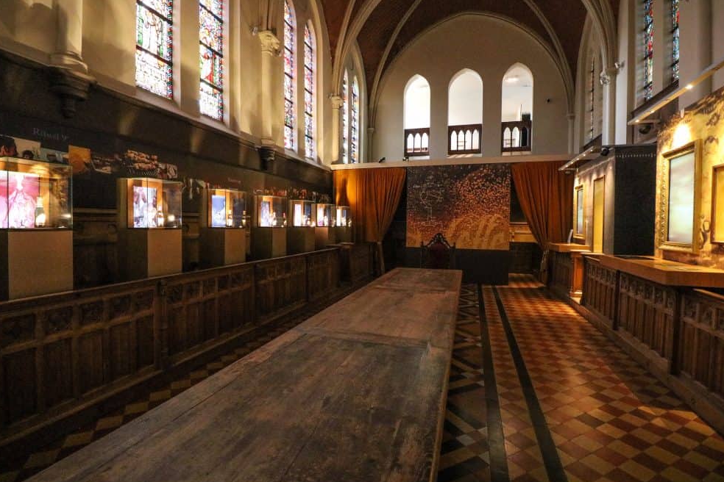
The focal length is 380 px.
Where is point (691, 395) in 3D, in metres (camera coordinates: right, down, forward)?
(2.80, 1.31, 3.19)

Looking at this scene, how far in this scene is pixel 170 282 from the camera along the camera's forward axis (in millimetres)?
3787

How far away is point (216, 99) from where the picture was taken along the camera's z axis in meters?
6.46

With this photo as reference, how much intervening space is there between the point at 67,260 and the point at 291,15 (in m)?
7.90

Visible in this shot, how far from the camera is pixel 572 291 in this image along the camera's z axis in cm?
758

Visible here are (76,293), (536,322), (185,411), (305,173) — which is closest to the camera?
(185,411)

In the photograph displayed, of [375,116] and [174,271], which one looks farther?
[375,116]

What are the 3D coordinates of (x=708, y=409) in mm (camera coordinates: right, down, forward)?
(2731, 1331, 2972)

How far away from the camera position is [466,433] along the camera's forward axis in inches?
111

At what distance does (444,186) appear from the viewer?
10464 millimetres

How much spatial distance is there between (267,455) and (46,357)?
250cm

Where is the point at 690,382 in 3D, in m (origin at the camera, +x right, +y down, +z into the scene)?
(2.90, 1.25, 3.32)

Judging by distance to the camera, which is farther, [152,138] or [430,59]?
[430,59]

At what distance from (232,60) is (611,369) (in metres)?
7.19

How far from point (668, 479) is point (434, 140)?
12.5m

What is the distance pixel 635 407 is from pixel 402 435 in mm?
3020

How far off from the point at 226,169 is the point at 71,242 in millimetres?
3469

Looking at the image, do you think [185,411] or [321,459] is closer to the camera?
[321,459]

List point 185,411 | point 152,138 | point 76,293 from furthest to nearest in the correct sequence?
point 152,138 > point 76,293 > point 185,411

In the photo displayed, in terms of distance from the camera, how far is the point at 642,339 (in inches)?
171

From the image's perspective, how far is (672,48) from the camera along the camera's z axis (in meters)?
6.54

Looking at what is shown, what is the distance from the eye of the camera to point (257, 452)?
1.21 m

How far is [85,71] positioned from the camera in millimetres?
3923
